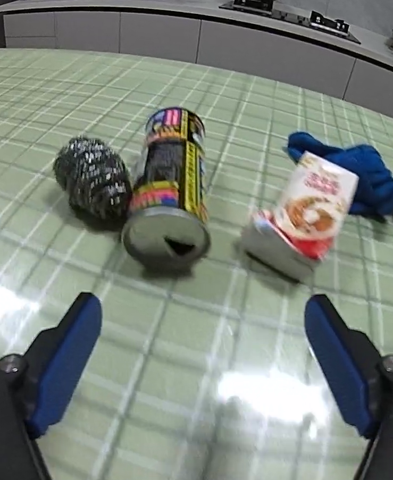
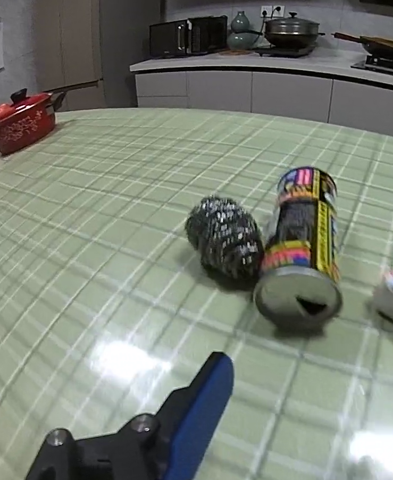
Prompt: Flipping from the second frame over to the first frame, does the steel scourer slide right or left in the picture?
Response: left

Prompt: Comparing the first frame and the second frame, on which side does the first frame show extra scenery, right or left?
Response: right

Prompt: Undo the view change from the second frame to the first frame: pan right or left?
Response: left

